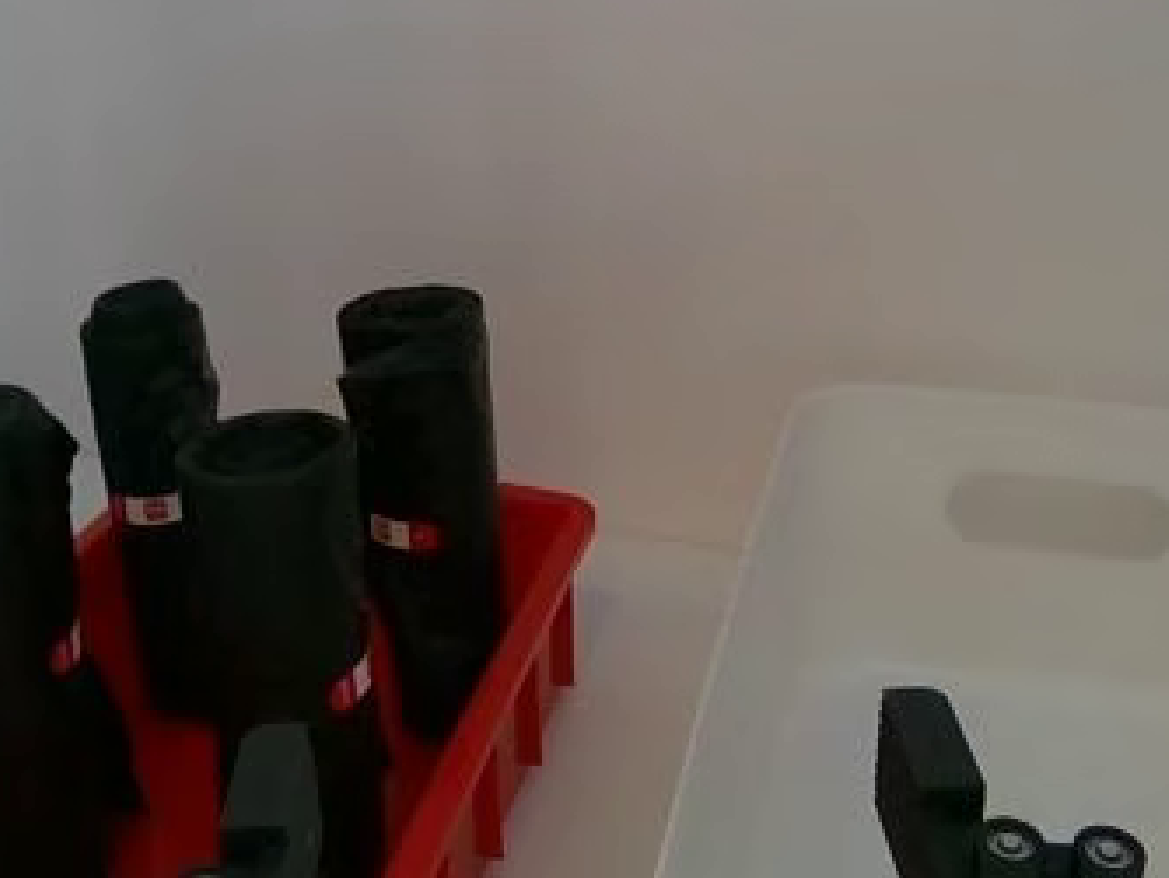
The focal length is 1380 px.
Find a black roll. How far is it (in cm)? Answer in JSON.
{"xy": [418, 372], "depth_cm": 42.5}
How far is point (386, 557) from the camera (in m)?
0.457
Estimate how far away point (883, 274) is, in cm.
54.6
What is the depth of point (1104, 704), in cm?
49.5
